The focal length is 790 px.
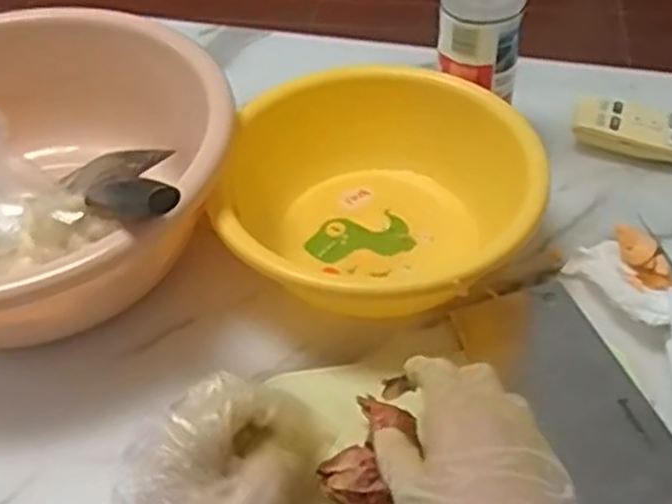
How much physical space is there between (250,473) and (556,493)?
0.478 feet

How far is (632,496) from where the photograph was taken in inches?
16.57

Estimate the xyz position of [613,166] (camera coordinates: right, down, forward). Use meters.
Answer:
(0.222, -0.068, 0.622)

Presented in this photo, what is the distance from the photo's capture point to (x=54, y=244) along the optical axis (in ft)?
1.56

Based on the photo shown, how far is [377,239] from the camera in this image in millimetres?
581

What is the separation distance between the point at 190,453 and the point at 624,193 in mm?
391

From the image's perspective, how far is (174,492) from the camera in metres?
0.37

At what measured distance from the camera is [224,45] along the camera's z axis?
76.7cm

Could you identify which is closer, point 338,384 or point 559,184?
point 338,384

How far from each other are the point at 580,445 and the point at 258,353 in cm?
21.2

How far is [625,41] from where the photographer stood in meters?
1.36

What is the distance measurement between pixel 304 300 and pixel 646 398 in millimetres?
217

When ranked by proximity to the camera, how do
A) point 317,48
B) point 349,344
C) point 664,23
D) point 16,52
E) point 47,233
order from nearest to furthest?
point 47,233, point 349,344, point 16,52, point 317,48, point 664,23

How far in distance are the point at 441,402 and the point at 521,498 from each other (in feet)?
0.23

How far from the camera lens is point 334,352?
519 mm

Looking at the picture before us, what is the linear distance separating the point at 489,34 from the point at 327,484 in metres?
0.33

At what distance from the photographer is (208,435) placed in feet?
1.28

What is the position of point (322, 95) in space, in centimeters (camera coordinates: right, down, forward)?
(-1.0, -11.6, 58.3)

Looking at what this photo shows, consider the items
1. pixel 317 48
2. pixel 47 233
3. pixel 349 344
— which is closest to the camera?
pixel 47 233

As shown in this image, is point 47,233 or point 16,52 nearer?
point 47,233

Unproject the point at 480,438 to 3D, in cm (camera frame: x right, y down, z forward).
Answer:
(6.5, 8.3, 35.0)

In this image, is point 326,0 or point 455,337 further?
point 326,0

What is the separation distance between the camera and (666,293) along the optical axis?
50.0cm
